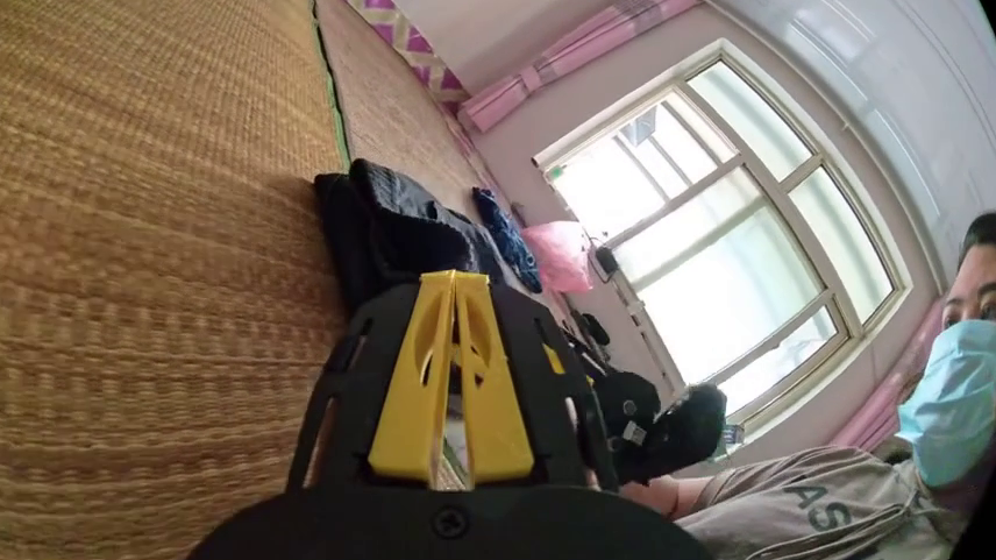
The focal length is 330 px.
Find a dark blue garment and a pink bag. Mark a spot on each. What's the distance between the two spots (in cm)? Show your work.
Dark blue garment: at (504, 232), depth ≈ 103.6 cm
Pink bag: at (562, 250), depth ≈ 144.1 cm
Offset in the image plane ≈ 32.5 cm
Depth offset = 144.1 − 103.6 = 40.5 cm
Distance = √(offset in the image plane² + depth offset²) = √(32.5² + 40.5²) = 51.9 cm
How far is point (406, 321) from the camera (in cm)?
9.7
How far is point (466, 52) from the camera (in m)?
2.082
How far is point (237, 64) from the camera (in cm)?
29.2
